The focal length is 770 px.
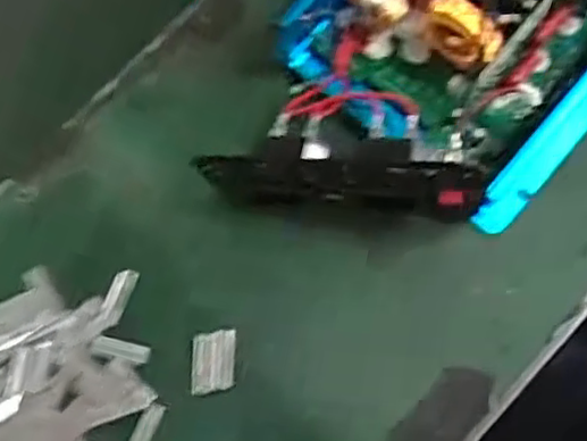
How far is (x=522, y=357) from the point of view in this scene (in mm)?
398

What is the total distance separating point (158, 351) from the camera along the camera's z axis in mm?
414

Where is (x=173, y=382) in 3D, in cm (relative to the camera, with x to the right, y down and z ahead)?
(-6.3, 8.5, 41.0)

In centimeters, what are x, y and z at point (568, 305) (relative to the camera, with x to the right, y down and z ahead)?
(14.7, 4.5, 40.5)

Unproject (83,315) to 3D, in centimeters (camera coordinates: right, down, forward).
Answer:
(-11.2, 5.0, 41.5)

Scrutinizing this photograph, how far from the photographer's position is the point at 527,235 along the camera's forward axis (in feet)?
1.34

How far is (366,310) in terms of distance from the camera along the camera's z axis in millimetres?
405

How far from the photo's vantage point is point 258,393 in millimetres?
406

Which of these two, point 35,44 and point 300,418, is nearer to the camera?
point 300,418

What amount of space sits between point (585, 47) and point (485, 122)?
73 millimetres

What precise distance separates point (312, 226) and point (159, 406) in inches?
4.83

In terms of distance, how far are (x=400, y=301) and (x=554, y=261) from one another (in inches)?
3.44

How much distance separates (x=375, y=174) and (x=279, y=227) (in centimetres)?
5.9

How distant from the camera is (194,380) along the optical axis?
1.339 feet

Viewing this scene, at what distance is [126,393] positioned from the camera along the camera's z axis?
15.95 inches

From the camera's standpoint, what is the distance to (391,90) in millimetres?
409

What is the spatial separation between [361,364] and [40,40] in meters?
0.46

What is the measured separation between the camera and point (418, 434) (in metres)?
0.40

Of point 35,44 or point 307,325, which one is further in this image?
point 35,44

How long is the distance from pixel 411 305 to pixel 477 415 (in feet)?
0.22

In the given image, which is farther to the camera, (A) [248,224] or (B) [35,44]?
(B) [35,44]
